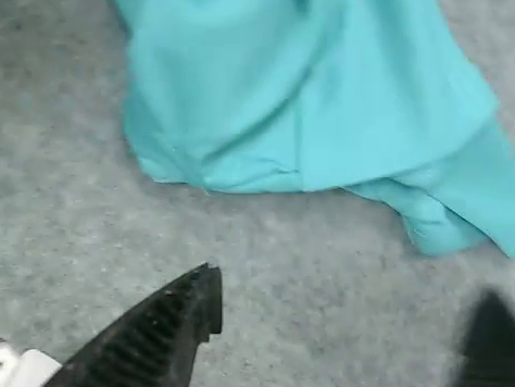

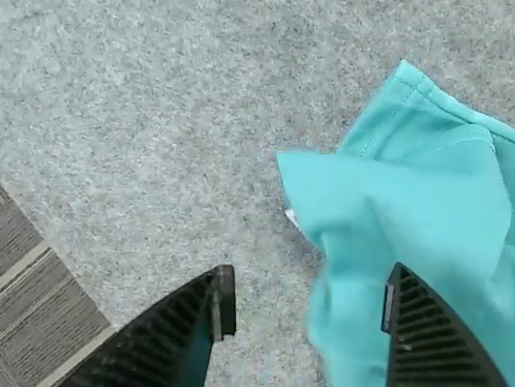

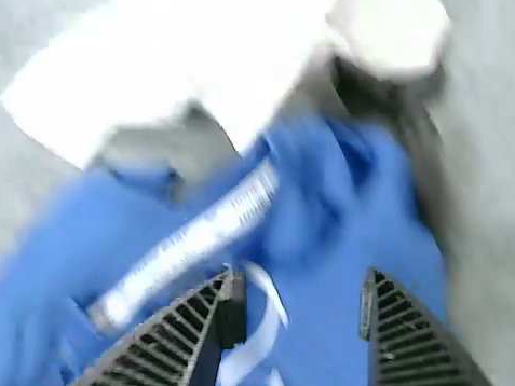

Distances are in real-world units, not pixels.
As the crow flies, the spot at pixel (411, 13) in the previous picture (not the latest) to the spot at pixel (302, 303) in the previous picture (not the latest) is 15.3 centimeters.
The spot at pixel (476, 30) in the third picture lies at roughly 26.5 centimeters from the camera.
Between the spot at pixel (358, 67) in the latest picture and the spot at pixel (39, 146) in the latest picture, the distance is 19.8 centimeters.
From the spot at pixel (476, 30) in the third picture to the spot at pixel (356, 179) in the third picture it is 12.5 centimeters.
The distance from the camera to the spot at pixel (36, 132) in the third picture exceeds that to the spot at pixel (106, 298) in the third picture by 7.7 centimeters.
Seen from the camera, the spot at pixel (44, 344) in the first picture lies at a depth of 21.6 centimeters.
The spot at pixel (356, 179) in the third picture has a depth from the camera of 20.8 centimeters.
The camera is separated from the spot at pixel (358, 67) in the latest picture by 25.7 centimeters.
